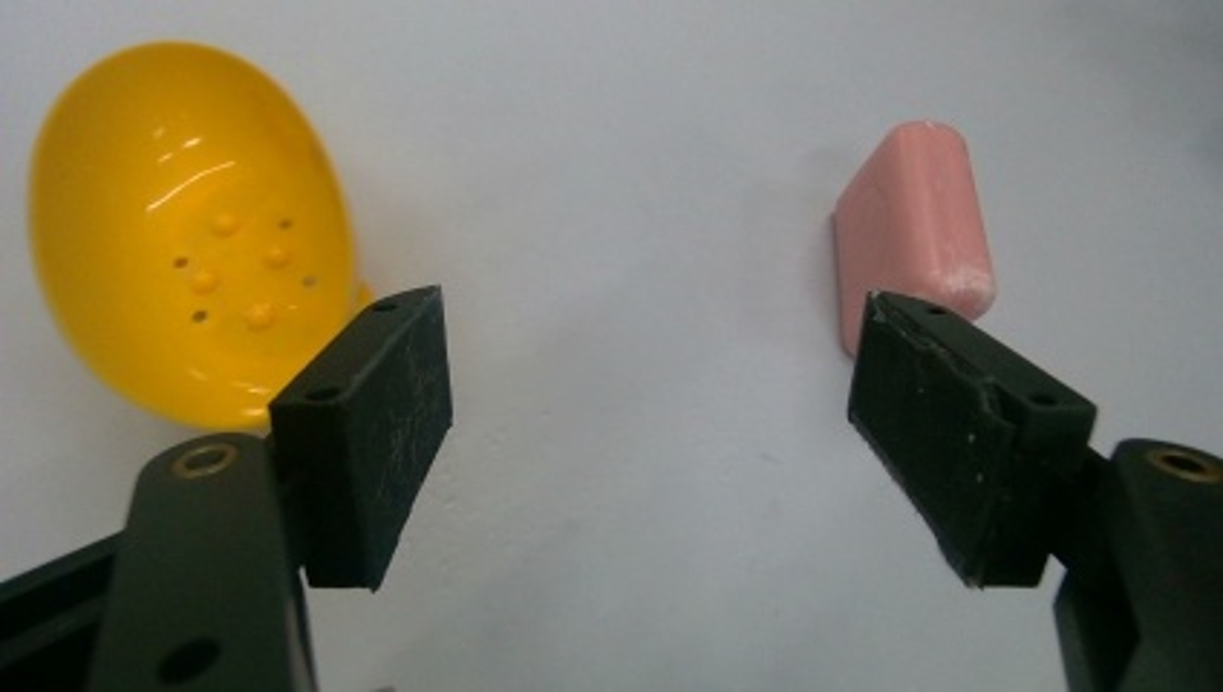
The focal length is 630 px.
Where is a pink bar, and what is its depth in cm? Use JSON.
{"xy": [915, 217], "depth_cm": 20.2}
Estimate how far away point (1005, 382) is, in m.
0.08
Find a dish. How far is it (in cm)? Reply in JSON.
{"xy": [188, 229], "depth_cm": 19.0}
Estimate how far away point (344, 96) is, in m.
0.25
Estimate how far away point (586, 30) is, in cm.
29.2
